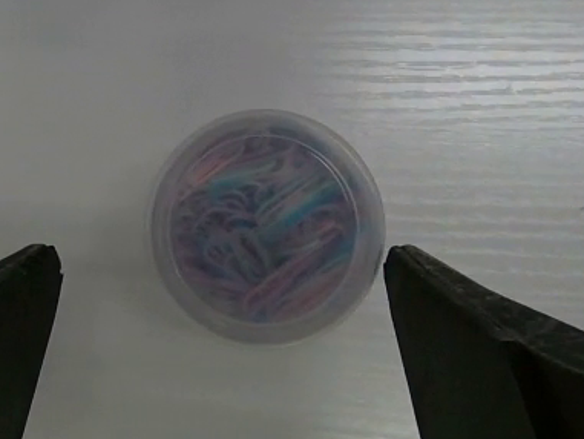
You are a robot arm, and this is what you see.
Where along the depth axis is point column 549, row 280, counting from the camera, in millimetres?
195 millimetres
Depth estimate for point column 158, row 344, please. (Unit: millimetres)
201 millimetres
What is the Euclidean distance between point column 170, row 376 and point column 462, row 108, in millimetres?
129 millimetres
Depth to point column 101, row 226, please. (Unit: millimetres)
198 millimetres
